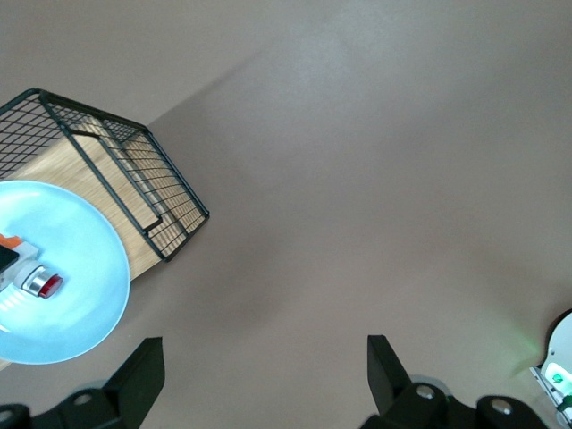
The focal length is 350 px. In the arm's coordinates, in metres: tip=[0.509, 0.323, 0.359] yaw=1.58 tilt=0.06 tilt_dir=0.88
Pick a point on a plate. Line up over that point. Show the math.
Plate: pixel (52, 330)
Going straight down, the gripper lands at: (266, 217)
Error right in the picture ~ -0.222 m
Error up in the picture ~ -0.084 m
Picture right, in the arm's axes = (cos(yaw), sin(yaw)) = (cos(1.58), sin(1.58)) = (-0.009, 1.000)
Picture up, in the arm's axes = (-sin(yaw), cos(yaw)) = (-1.000, -0.009)
Move = error right * picture right + error up * picture up = -0.222 * (-0.009, 1.000) + (-0.084) * (-1.000, -0.009) = (0.086, -0.221) m
New position = tip + move = (0.509, 0.323) + (0.086, -0.221) = (0.595, 0.102) m
Length of the move = sqrt(0.086**2 + (-0.221)**2) = 0.237 m
Lined up already (within 0.02 m)? 0.237 >= 0.02, so no
